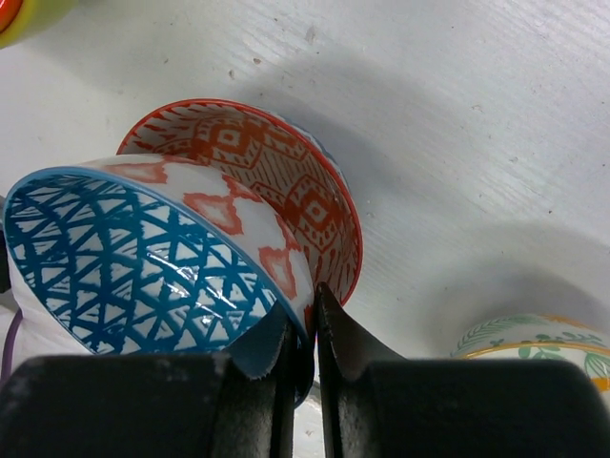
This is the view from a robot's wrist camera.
Prompt: How far apart are the blue patterned bowl at column 143, row 258 and the red-white patterned bowl at column 275, row 172 in real space, point to point in m? Roughly is fine.
Response: 0.07 meters

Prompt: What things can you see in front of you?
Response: Patterned bowls, a white surface, and gripper fingers.

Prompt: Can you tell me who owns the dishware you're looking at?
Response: I can't tell who owns it from a photo.

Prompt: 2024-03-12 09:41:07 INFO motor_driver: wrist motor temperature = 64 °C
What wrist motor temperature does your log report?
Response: 64 °C

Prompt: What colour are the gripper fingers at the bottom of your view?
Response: The gripper fingers are black.

Prompt: Quick one: the surface at column 563, row 186 or the surface at column 120, row 65, which is farther out from the camera?
Response: The surface at column 120, row 65

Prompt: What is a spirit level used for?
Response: A spirit level is used to check whether a surface is perfectly horizontal or vertical.

Prompt: What depth would a depth sensor at the camera report for the blue patterned bowl at column 143, row 258 in m? Roughly is fine.
Response: 0.17 meters

